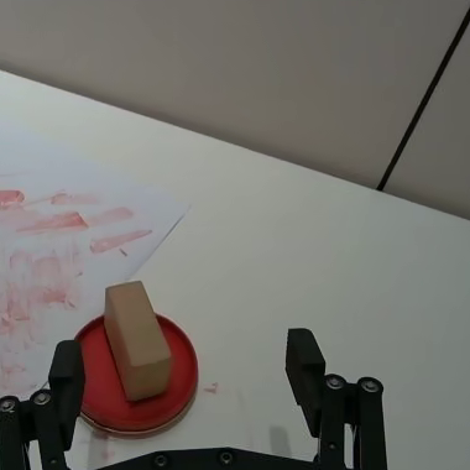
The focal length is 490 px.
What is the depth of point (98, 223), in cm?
32.2
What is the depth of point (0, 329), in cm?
25.5
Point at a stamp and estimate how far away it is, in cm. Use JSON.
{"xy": [137, 337], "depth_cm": 21.8}
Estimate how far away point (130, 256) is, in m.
0.307
